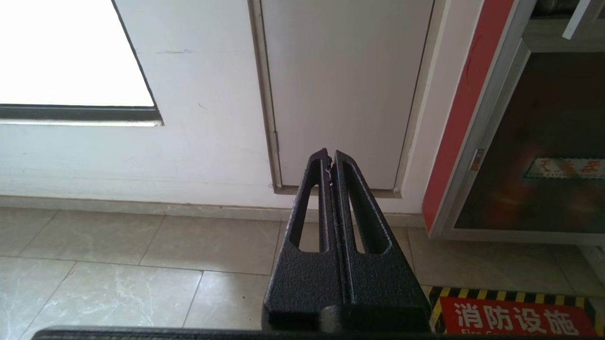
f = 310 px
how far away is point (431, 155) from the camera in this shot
117.4 cm
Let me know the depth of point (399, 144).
120.4 cm
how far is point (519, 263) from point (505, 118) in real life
76.0 cm
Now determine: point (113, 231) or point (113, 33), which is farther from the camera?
Point (113, 231)
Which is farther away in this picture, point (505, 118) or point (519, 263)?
Point (519, 263)
